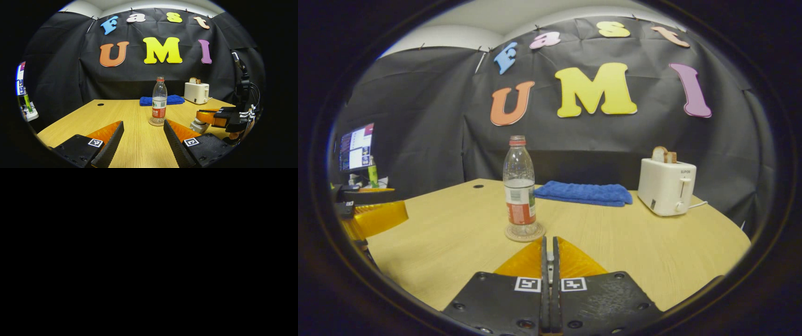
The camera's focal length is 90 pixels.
[INFO] the white toaster near (196, 93) minus the round coaster near (156, 122) depth: 20 centimetres
[INFO] depth at the surface at (140, 57): 68 centimetres
[INFO] the surface at (103, 73) distance from lens: 65 centimetres
